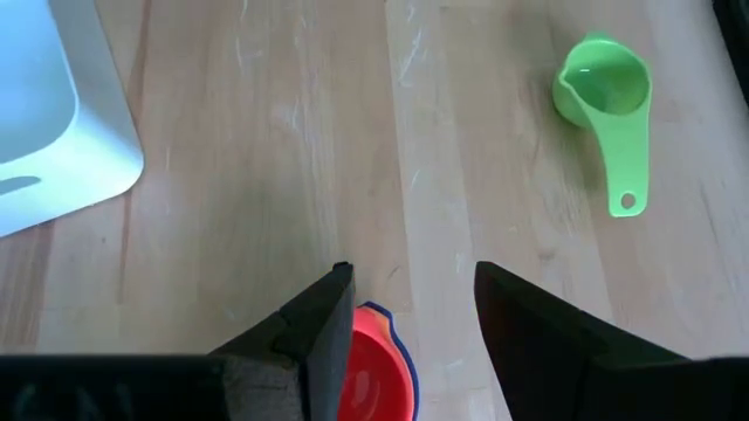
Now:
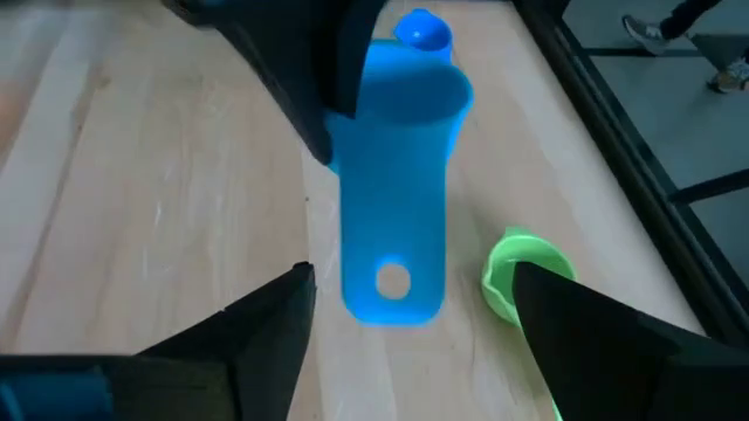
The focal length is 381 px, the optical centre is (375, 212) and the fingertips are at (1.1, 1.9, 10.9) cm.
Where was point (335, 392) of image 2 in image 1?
[411, 164]
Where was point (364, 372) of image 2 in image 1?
[438, 153]
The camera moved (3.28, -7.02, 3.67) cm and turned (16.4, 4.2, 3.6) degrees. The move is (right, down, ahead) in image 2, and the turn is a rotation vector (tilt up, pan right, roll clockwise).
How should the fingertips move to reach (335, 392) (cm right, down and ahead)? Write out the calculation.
Same point in image 1: (411, 164)
Lens distortion: small
Corrected for the turn = (411, 164) rotated by (-16.4, -4.2, -3.6) degrees = (383, 272)
Shift in y = 272 - 392 = -120 px
Pixels from centre = 272 - 212 = 60 px
Depth = (focal length × move down - pixels from centre × move ahead) / shift = (381 × (-7.02) - 60 × 3.67) / (-120) = (-2674.62 - 220.2) / (-120) = -2894.82 / (-120) = 24.1 cm
Right of the camera = (x - centre x) × depth / focal length = (335 - 375) × 24.1 / 381 = -2.5 cm
Down from the camera = (y - centre y) × depth / focal length = (392 - 212) × 24.1 / 381 = 11.4 cm
Offset = (right, down, depth) - fingertips = (-2.5, 11.4, 24.1) - (1.1, 1.9, 10.9) = (-3.6, 9.5, 13.2) cm
Between the fingers? no
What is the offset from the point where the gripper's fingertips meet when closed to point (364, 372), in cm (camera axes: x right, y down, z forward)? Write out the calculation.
Same point in image 1: (438, 153)
Lens distortion: small
Corrected for the turn = (438, 153) rotated by (-16.4, -4.2, -3.6) degrees = (409, 260)
Shift in y = 260 - 372 = -112 px
Pixels from centre = 260 - 212 = 48 px
Depth = (focal length × move down - pixels from centre × move ahead) / shift = (381 × (-7.02) - 48 × 3.67) / (-112) = (-2674.62 - 176.16) / (-112) = -2850.78 / (-112) = 25.5 cm
Right of the camera = (x - centre x) × depth / focal length = (364 - 375) × 25.5 / 381 = -0.7 cm
Down from the camera = (y - centre y) × depth / focal length = (372 - 212) × 25.5 / 381 = 10.7 cm
Offset = (right, down, depth) - fingertips = (-0.7, 10.7, 25.5) - (1.1, 1.9, 10.9) = (-1.8, 8.8, 14.6) cm
Between the fingers? no
